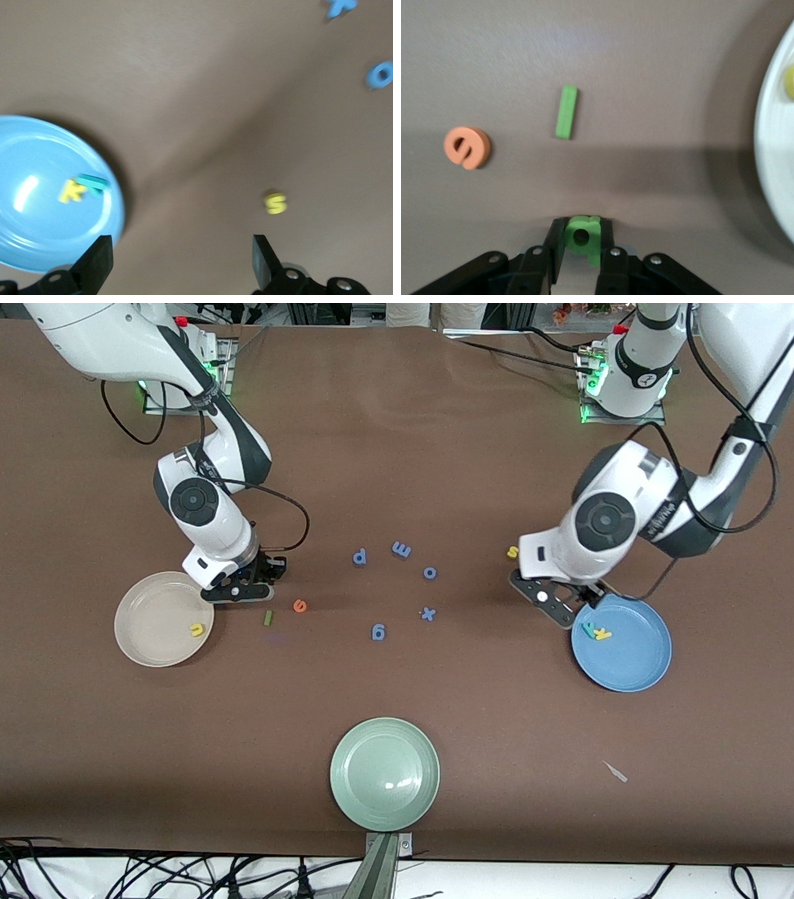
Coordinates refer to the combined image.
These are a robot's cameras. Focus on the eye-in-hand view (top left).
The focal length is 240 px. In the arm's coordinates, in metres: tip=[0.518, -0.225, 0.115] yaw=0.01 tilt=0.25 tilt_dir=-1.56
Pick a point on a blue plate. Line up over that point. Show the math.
Blue plate: at (37, 233)
Going straight down, the gripper lands at: (189, 169)
Offset right in the image ≈ -0.195 m
Offset up in the image ≈ -0.080 m
Image right, in the arm's axes = (cos(yaw), sin(yaw)) = (cos(0.01), sin(0.01)) = (1.000, 0.010)
Image up, in the arm's axes = (-sin(yaw), cos(yaw)) = (-0.010, 1.000)
Move = offset right × image right + offset up × image up = -0.195 × (1.000, 0.010) + (-0.080) × (-0.010, 1.000) = (-0.194, -0.082) m
Goal = tip + move = (0.518, -0.225) + (-0.194, -0.082) = (0.324, -0.307) m
Length of the move = √((-0.194)² + (-0.082)²) = 0.211 m
Lined up before the move (within 0.02 m)? 0.211 ≥ 0.02, so no
